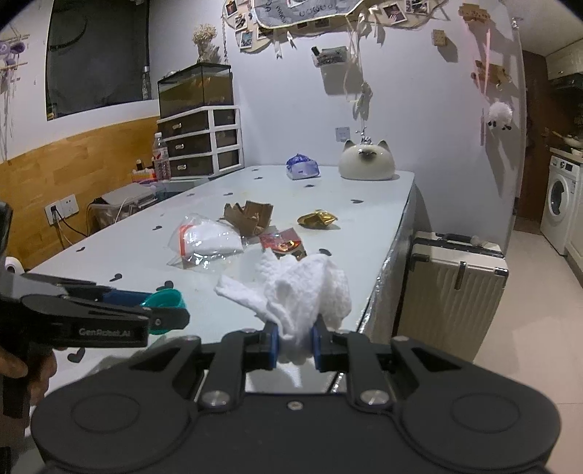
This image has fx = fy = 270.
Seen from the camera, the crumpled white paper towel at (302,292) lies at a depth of 129 millimeters.
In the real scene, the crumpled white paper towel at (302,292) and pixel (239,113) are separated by 1187 millimeters, point to point.
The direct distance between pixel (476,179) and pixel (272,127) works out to 828 millimeters.
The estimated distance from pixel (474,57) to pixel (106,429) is 1080 millimeters.
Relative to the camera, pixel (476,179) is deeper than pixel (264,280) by 633 millimeters.
